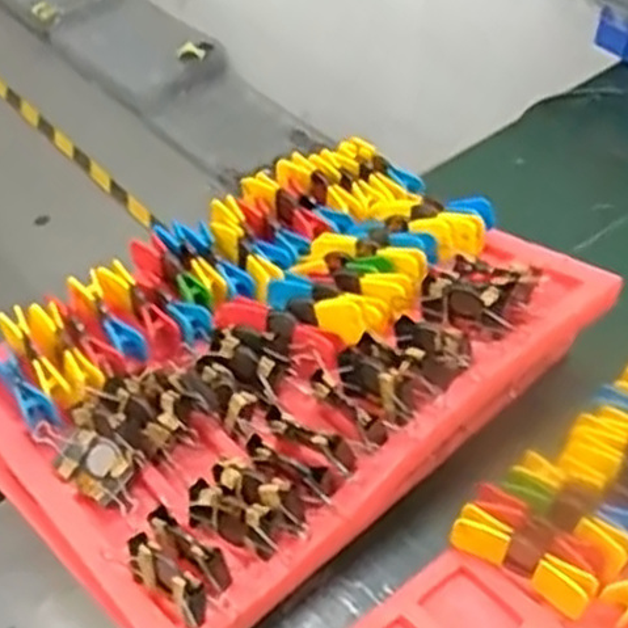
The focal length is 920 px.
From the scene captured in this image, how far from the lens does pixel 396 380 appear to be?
0.726 meters

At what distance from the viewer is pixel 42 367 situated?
759 mm

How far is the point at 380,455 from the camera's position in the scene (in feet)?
2.325

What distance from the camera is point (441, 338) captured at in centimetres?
75.2

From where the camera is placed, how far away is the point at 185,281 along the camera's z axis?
83.0 centimetres

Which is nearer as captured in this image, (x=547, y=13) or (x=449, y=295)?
(x=449, y=295)

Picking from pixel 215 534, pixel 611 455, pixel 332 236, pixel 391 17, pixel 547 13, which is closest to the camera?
pixel 215 534

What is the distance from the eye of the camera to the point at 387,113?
2384 mm

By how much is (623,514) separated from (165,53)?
2114 mm

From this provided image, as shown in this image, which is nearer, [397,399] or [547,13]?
[397,399]

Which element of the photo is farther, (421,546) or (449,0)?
(449,0)

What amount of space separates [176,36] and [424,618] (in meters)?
2.121

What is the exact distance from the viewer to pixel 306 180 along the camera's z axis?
0.940 m

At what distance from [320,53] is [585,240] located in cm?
150.4

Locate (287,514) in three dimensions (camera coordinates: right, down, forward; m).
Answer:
(-0.019, 0.149, 0.674)

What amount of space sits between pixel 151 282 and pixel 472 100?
5.145 ft

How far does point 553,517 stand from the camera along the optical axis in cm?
71.4

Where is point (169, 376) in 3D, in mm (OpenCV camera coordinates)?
(-117, 51, 739)

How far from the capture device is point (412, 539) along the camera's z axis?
0.781 m

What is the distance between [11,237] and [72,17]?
0.817m

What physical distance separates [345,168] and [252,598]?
1.536 feet

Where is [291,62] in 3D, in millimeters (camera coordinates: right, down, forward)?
(-60, -656, 2436)

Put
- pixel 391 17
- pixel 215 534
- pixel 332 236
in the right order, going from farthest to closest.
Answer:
1. pixel 391 17
2. pixel 332 236
3. pixel 215 534
